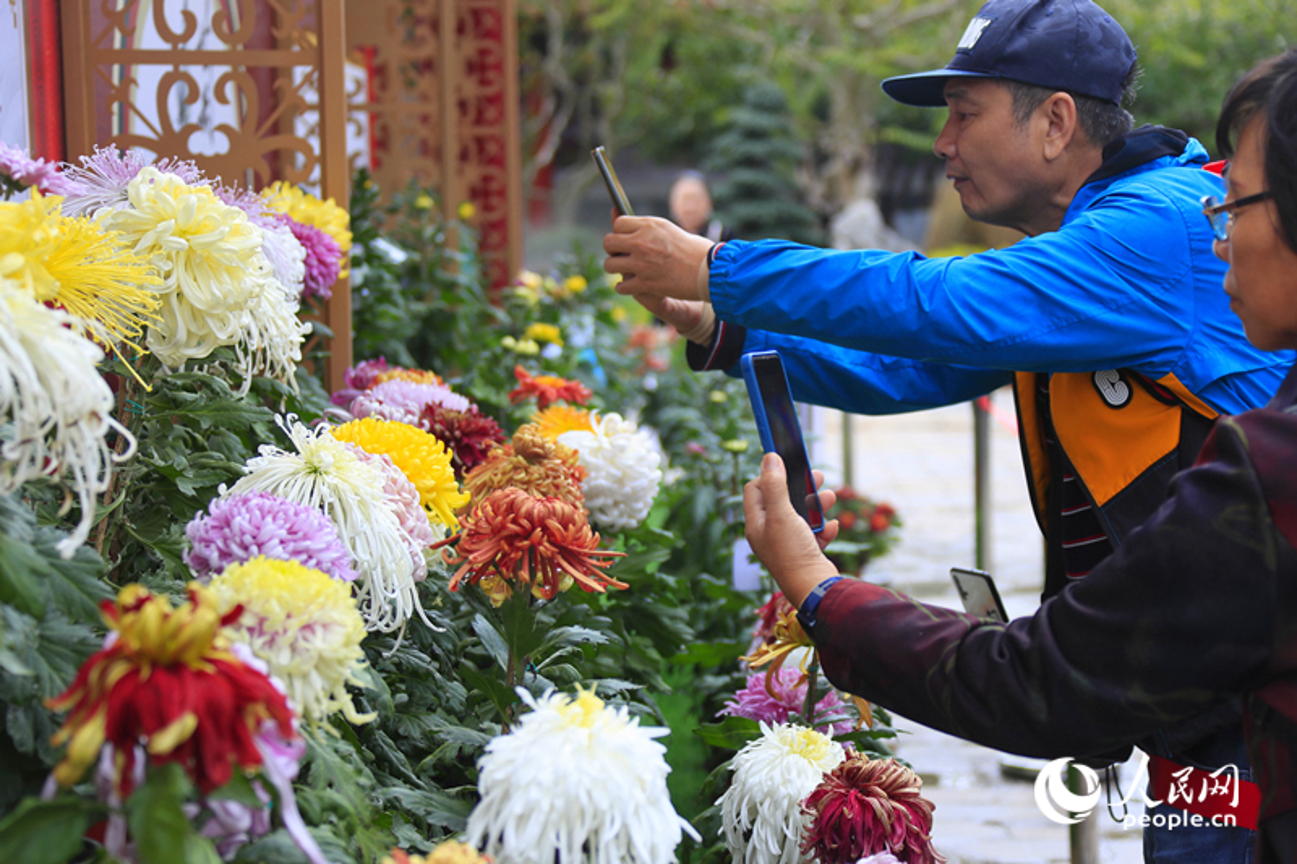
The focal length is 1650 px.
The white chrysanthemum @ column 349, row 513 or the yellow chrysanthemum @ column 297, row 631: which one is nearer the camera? yellow chrysanthemum
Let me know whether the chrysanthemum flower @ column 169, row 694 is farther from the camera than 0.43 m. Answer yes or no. yes
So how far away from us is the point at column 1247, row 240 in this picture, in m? 1.22
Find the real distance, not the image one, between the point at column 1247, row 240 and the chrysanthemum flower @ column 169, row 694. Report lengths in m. 0.82
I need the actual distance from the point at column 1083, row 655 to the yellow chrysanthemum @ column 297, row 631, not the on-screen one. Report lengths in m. 0.55
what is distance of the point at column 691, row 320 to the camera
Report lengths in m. 1.80
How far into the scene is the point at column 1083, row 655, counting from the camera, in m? 1.16
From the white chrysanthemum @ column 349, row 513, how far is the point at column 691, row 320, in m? 0.57
